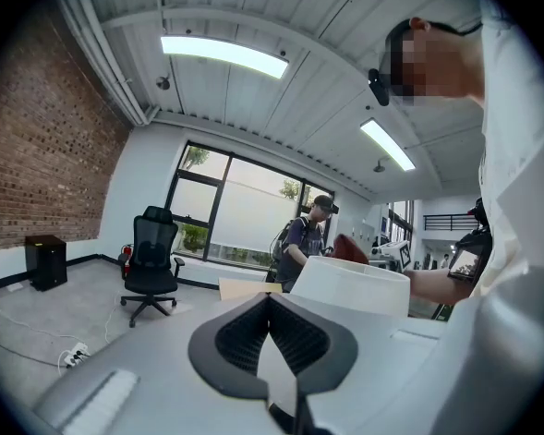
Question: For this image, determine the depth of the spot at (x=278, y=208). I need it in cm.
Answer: 293.6

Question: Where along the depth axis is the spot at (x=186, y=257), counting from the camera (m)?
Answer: 2.254

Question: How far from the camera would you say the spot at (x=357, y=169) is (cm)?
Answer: 269.2

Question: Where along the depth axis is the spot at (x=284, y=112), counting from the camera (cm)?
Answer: 178.6

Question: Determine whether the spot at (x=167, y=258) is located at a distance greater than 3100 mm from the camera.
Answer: no

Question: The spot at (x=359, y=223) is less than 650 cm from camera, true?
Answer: yes

